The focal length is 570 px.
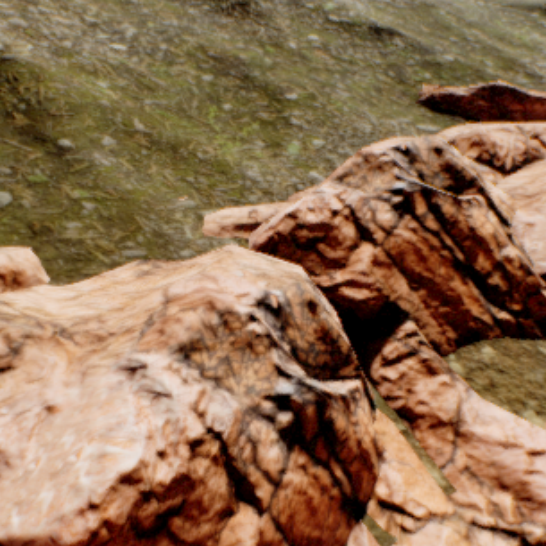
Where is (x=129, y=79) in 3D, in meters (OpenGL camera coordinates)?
(-11.09, 14.53, -45.11)

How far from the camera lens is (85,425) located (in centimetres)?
1644

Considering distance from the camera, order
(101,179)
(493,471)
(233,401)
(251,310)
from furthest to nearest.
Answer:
(101,179)
(493,471)
(251,310)
(233,401)

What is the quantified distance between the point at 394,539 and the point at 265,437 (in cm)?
750

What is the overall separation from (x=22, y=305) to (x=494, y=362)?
22752mm

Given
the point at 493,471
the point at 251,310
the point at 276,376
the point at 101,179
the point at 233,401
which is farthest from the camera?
the point at 101,179

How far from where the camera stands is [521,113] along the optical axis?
5523cm

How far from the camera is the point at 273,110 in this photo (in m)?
47.2

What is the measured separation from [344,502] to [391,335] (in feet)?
32.5

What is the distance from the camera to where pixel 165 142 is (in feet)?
128

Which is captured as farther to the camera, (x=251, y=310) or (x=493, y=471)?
(x=493, y=471)

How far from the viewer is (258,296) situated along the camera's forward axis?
21188 millimetres

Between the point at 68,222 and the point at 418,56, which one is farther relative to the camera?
the point at 418,56

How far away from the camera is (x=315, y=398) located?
1897cm

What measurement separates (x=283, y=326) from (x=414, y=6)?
6608cm

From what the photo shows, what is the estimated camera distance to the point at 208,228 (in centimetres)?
3346

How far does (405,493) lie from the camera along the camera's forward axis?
71.7 feet

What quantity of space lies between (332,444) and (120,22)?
4758cm

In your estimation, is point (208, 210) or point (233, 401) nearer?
point (233, 401)

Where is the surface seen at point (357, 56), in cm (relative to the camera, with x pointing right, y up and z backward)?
(808, 2098, -5997)

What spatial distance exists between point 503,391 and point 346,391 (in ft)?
34.1

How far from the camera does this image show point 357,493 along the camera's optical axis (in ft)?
68.2

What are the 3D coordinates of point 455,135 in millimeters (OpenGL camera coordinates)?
(13849, 10264, -46400)
